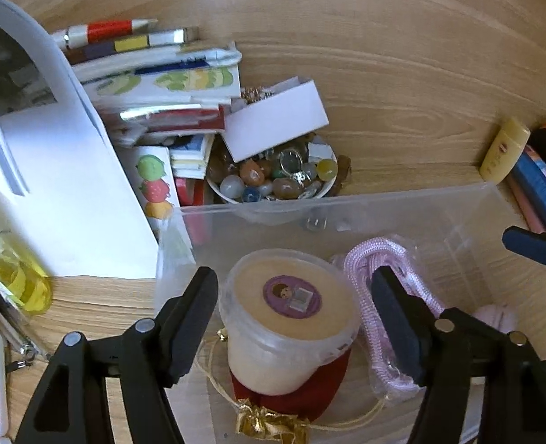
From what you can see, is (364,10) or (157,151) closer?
(157,151)

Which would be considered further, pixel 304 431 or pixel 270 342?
pixel 304 431

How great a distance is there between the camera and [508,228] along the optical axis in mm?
136

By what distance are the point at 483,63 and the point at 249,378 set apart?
36.5 centimetres

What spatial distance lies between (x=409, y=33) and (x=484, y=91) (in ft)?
0.461

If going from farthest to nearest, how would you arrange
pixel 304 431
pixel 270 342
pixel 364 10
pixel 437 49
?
pixel 437 49 → pixel 364 10 → pixel 304 431 → pixel 270 342

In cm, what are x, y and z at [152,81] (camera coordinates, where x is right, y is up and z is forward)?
(-6.6, 7.3, 12.2)

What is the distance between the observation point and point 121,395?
143 mm

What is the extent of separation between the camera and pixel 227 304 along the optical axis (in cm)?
11.4

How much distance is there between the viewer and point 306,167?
0.203m

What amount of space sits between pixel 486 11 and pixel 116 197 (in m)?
0.362

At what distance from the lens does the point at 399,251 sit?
19.3 cm

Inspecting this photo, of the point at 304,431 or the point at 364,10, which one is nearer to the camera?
the point at 304,431

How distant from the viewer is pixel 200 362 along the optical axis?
157 mm

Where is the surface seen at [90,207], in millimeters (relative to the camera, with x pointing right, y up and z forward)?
(-111, 6, 138)

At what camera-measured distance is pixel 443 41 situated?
184 mm

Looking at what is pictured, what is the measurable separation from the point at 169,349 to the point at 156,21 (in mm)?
201

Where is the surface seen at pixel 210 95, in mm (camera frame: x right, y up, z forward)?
(-32, 61, 122)

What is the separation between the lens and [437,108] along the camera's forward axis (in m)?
0.247

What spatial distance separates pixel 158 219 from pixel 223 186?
50 mm

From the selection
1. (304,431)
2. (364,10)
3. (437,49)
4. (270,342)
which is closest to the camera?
(270,342)

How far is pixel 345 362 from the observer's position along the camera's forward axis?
0.155 m

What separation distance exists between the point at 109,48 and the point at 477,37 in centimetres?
33.5
